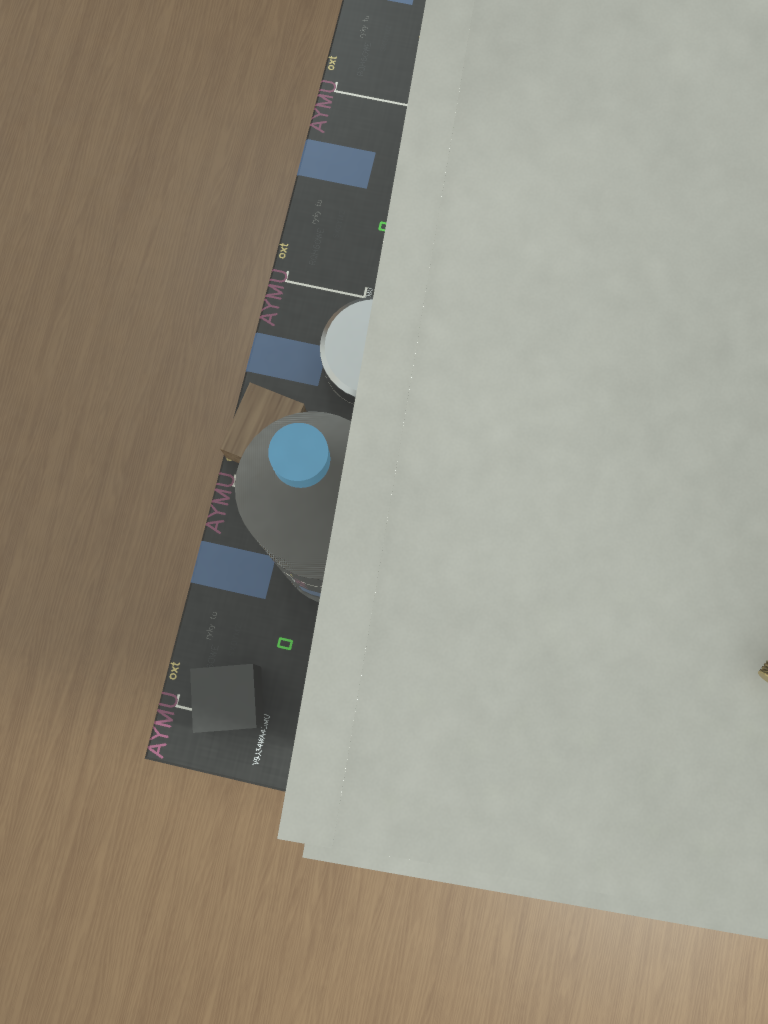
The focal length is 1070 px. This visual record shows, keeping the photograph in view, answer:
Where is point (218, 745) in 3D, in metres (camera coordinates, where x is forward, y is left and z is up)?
(0.810, 0.126, -0.178)

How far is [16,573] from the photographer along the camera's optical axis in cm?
155.8

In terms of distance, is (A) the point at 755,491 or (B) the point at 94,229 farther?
(B) the point at 94,229

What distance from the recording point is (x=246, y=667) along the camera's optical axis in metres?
0.775

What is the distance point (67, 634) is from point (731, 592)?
4.529 ft

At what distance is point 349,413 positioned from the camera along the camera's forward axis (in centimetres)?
85.8

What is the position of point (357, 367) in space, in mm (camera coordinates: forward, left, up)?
(829, 21, 112)

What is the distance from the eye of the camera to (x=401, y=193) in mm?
307

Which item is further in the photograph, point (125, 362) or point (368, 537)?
point (125, 362)

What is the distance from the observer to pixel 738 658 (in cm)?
28.0

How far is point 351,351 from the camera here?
0.831 metres

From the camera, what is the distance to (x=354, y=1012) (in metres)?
1.436

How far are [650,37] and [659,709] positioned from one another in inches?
7.70

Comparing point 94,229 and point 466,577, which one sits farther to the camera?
point 94,229

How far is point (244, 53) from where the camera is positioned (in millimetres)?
1713

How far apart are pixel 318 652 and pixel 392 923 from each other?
128.7cm

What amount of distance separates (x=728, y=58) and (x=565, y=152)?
57mm
